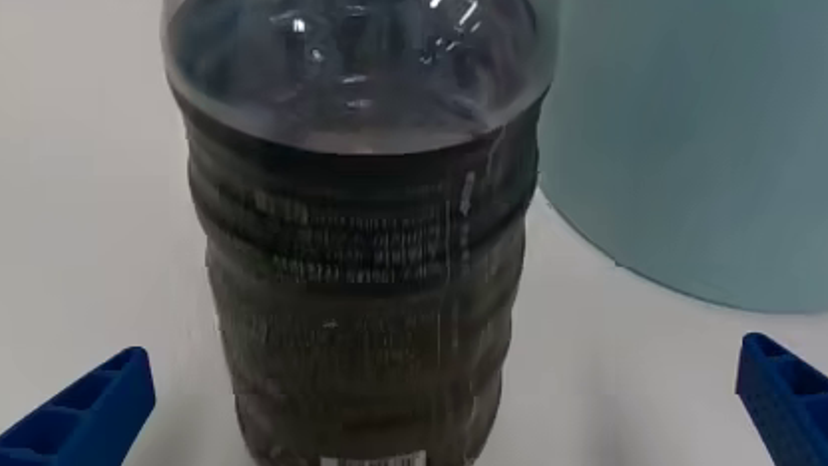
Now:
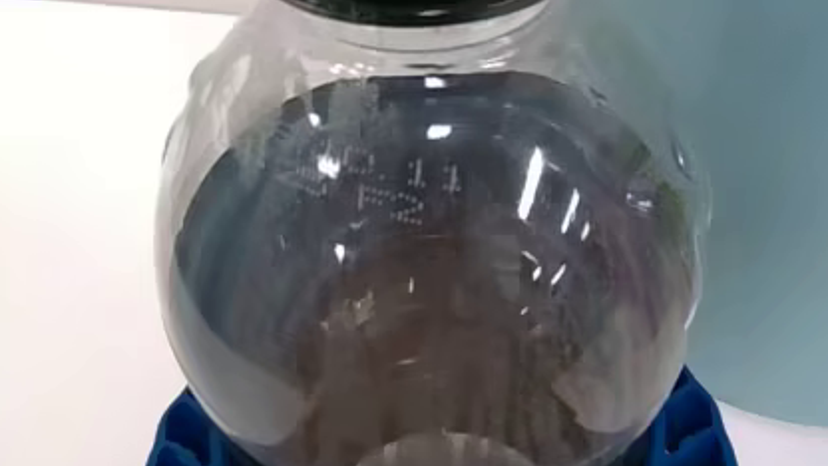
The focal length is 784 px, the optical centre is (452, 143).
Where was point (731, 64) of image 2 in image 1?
out of view
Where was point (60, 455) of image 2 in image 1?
[121, 337]
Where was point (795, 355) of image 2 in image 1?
[748, 243]
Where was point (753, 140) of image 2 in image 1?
[720, 49]
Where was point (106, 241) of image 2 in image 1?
[141, 175]
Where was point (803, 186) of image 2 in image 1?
[757, 85]
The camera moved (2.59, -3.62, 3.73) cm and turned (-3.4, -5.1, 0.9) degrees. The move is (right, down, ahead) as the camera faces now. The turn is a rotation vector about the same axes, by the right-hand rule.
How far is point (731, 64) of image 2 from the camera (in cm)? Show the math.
Match in image 1: out of view, so can't triangulate
Depth by eye ≈ 14.8 cm
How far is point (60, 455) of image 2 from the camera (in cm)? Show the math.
Match in image 1: (121, 337)
Lens distortion: small
With the camera's turn undone = (121, 337) rotated by (3.4, 5.1, -0.9) degrees = (207, 287)
Disparity in y = 287 - 455 = -168 px
Pixels from centre = 287 - 143 = 144 px
Depth = (focal length × move down - pixels from centre × move ahead) / disparity = (784 × (-3.62) - 144 × 3.73) / (-168) = (-2838.08 - 537.12) / (-168) = -3375.2 / (-168) = 20.1 cm
